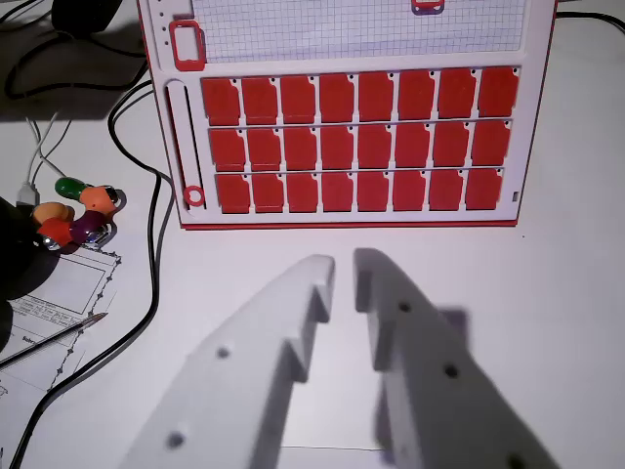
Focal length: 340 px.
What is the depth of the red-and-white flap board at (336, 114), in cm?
27.5
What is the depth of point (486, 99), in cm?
26.7
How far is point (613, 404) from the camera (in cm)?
24.4
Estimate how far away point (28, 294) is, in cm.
31.2
